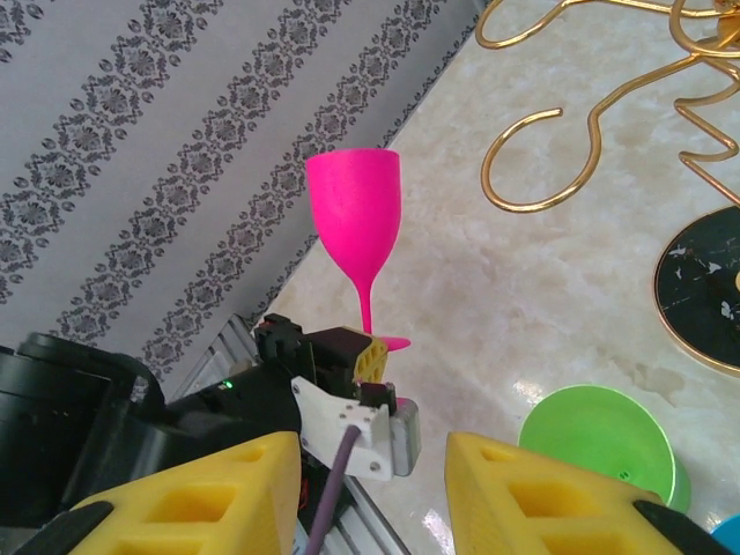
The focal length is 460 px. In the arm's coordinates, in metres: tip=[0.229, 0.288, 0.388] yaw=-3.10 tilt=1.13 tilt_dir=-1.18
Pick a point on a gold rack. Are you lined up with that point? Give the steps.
Gold rack: pixel (715, 51)
Spot straight below the gripper: (651, 538)
Offset right in the image: about 0.108 m
Offset up in the image: about 0.150 m
Image right, in the arm's axes = (cos(yaw), sin(yaw)) = (cos(-3.10), sin(-3.10)) = (-0.999, -0.042)
Image up, in the arm's axes = (-sin(yaw), cos(yaw)) = (0.042, -0.999)
Move = offset right * image right + offset up * image up = 0.108 * (-0.999, -0.042) + 0.150 * (0.042, -0.999) = (-0.102, -0.154) m
New position = tip + move = (0.229, 0.288) + (-0.102, -0.154) = (0.127, 0.134) m
Length of the move = sqrt((-0.102)^2 + (-0.154)^2) = 0.185 m
Lined up (within 0.02 m)? 0.185 >= 0.02, so no
